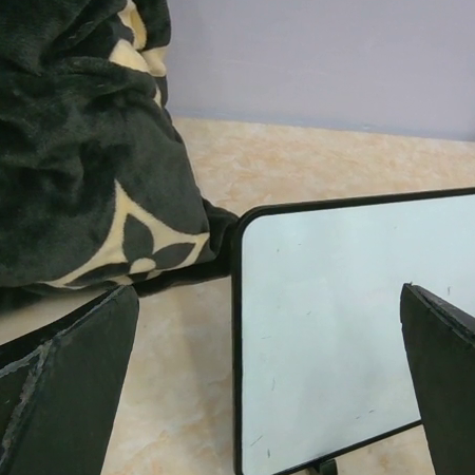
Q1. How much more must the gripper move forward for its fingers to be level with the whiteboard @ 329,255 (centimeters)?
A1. 11.0 centimeters

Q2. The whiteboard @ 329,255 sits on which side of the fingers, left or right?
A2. right

